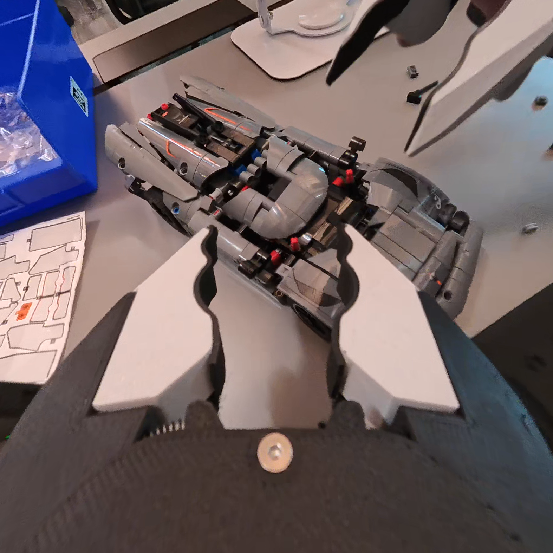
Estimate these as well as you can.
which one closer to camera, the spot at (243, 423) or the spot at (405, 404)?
the spot at (405, 404)

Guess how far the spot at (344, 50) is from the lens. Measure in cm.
15 centimetres

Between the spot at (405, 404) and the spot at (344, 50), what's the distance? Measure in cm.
18 centimetres

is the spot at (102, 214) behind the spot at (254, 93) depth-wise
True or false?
false

